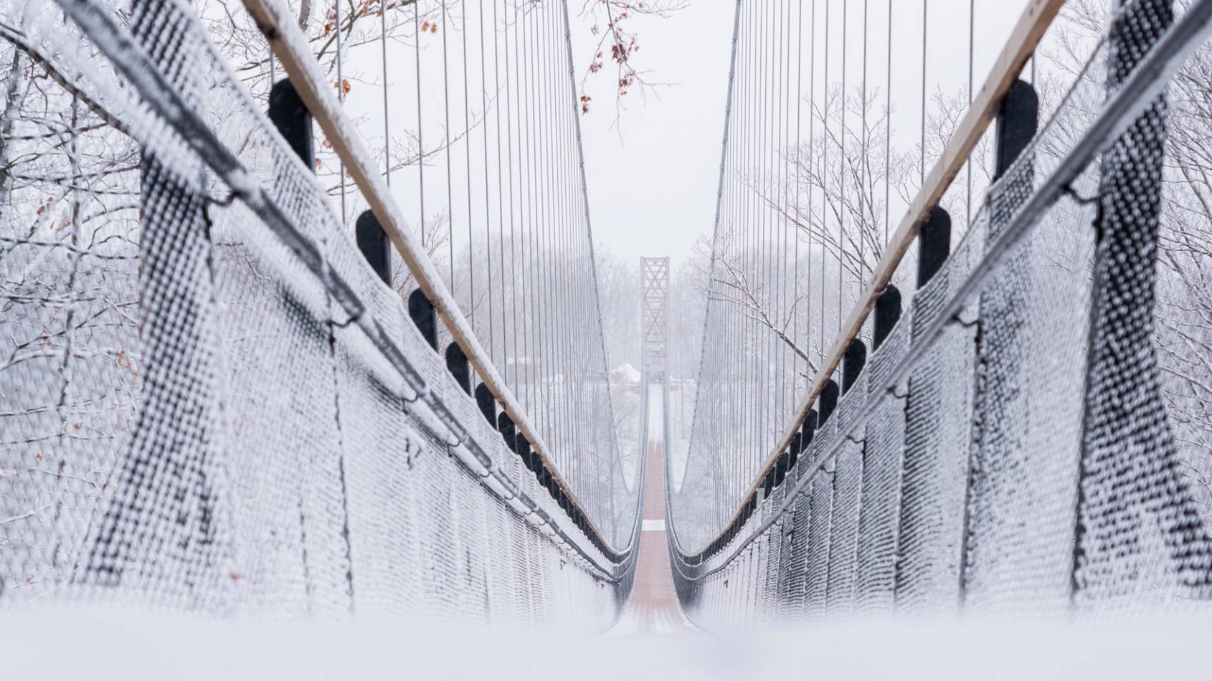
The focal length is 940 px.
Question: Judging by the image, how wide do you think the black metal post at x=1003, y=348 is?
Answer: 0.11 metres wide.

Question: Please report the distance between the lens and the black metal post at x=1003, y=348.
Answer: The black metal post at x=1003, y=348 sits about 2.08 metres away.

